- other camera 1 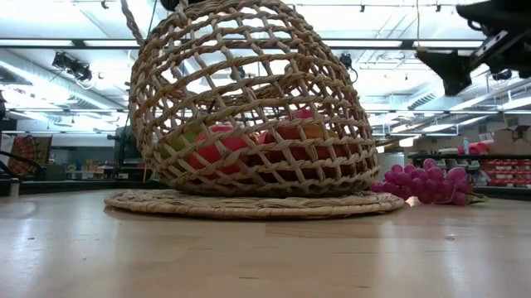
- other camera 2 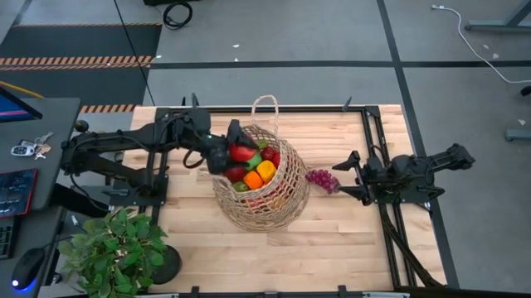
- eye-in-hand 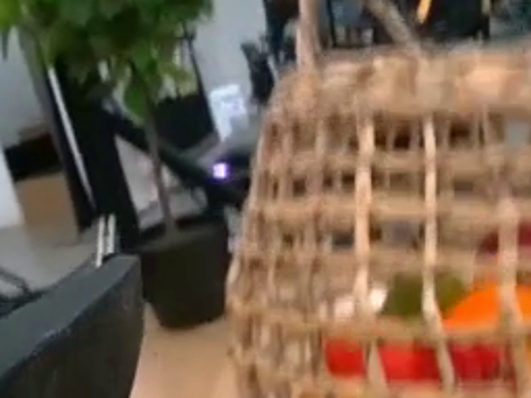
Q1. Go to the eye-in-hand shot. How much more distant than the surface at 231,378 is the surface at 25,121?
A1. Looks like 475.1 centimetres.

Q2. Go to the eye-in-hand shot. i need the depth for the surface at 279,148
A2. Close to 31.7 centimetres.

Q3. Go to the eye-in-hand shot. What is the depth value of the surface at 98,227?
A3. It's roughly 80.1 centimetres from the lens.

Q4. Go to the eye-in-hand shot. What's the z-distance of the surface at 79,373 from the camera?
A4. Approximately 8.4 centimetres.

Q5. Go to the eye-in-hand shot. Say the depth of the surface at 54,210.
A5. Looks like 508.9 centimetres.

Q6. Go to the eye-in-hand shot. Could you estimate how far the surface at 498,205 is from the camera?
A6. It's 23.8 centimetres away.

